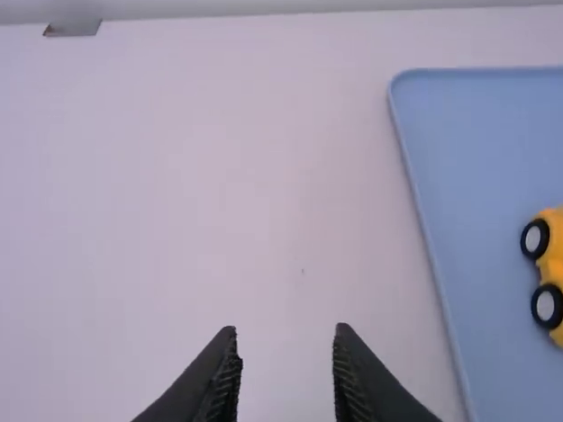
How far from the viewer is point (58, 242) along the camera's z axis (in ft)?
0.895

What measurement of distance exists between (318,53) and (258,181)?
0.625ft

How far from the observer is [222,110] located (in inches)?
13.75

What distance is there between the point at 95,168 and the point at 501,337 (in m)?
0.339

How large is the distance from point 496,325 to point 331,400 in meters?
0.118

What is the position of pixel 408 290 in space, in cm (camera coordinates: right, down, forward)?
(8.9, 5.5, 24.4)

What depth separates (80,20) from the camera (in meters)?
0.458

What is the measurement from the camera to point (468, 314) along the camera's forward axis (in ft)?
0.755

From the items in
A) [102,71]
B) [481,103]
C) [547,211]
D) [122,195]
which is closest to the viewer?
[547,211]

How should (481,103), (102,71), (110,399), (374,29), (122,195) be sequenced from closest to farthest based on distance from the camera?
(110,399), (122,195), (481,103), (102,71), (374,29)

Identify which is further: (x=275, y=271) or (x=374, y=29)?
(x=374, y=29)

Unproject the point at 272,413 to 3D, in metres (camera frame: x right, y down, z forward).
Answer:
(-0.005, 0.120, 0.206)

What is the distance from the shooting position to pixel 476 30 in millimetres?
416

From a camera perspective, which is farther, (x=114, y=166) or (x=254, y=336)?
(x=114, y=166)

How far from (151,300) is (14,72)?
0.330m

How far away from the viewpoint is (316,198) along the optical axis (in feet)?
0.947

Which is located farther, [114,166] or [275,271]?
[114,166]

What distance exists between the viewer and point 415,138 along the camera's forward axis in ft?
1.037

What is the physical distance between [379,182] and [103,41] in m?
0.365

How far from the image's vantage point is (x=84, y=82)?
37.9 cm

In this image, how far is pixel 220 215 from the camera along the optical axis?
0.282 metres

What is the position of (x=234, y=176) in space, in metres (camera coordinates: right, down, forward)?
(-0.040, -0.029, 0.303)
